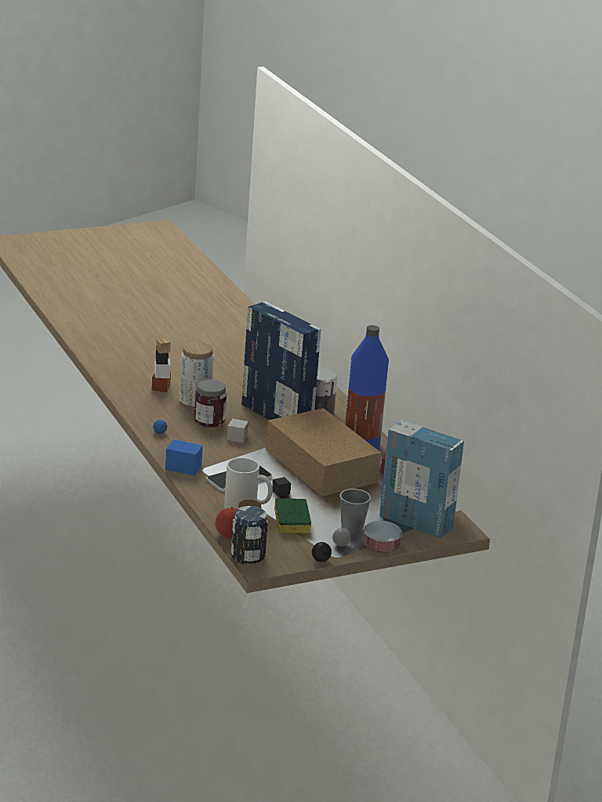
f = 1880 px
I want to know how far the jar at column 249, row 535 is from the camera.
Approximately 3.93 meters
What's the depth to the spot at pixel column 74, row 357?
Approximately 4.83 meters
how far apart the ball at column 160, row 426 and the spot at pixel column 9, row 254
Approximately 1.18 meters
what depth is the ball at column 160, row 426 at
Approximately 4.45 meters
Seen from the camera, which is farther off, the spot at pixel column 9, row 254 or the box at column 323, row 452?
The spot at pixel column 9, row 254
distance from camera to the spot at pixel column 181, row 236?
Approximately 5.61 meters
